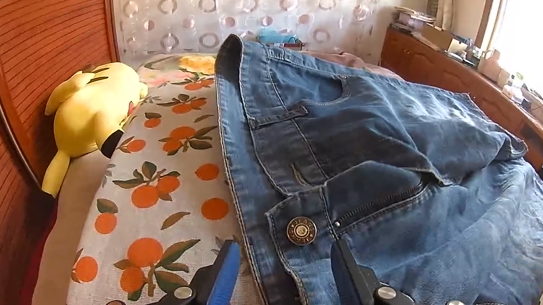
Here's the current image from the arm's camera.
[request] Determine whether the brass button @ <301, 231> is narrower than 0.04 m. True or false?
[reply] True.
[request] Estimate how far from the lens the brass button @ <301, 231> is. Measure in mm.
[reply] 152 mm.
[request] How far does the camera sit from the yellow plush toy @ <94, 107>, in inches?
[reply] 15.8 in.
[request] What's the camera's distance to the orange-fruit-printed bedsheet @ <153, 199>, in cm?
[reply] 16.8 cm.
